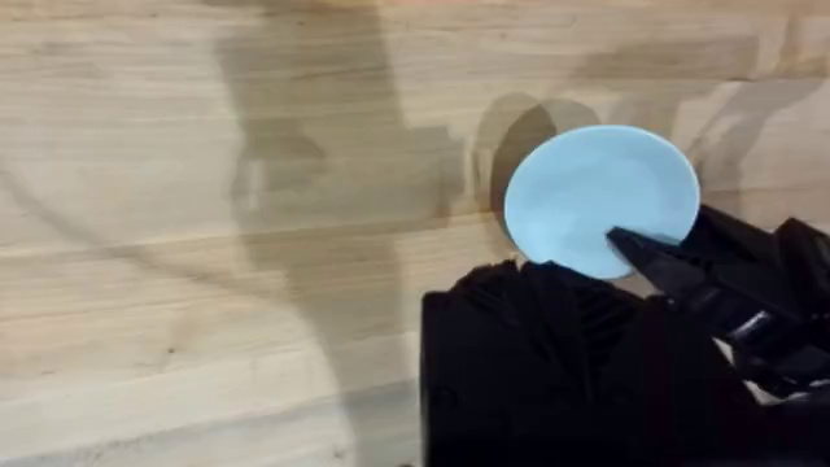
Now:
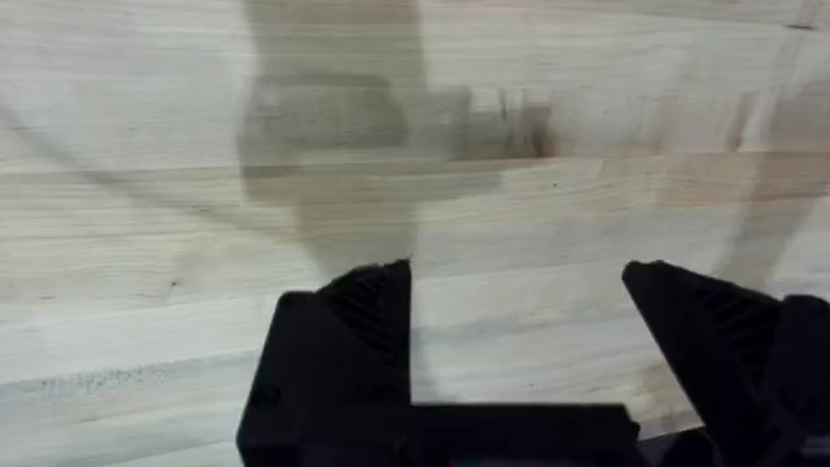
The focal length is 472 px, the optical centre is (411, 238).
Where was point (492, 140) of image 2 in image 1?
[468, 197]
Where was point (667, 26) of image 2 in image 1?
[618, 86]
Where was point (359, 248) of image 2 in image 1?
[349, 305]
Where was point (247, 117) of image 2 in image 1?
[238, 190]
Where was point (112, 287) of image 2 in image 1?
[111, 358]
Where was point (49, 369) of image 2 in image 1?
[48, 444]
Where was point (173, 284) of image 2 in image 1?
[170, 352]
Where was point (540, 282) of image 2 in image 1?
hidden
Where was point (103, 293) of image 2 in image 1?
[102, 365]
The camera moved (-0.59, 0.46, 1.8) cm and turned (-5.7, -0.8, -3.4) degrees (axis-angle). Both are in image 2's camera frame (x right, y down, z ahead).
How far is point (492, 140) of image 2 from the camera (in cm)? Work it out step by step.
Match in image 1: (468, 197)
Lens distortion: small
With the camera's turn undone = (468, 197) rotated by (5.7, 0.8, 3.4) degrees = (479, 153)
Disparity in x = 479 - 492 = -13 px
Pixels from centre = 479 - 411 = 68 px
Depth = (focal length · move right - pixels from centre · move ahead) / disparity = (472 · (-0.59) - 68 · 1.8) / (-13) = (-278.48 - 122.4) / (-13) = -400.88 / (-13) = 30.8 cm
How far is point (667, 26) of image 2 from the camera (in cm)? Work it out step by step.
Match in image 1: (618, 86)
Lens distortion: small
With the camera's turn undone = (618, 86) rotated by (5.7, 0.8, 3.4) degrees = (644, 45)
Disparity in x = 644 - 667 = -23 px
Pixels from centre = 644 - 411 = 233 px
Depth = (focal length · move right - pixels from centre · move ahead) / disparity = (472 · (-0.59) - 233 · 1.8) / (-23) = (-278.48 - 419.4) / (-23) = -697.88 / (-23) = 30.3 cm
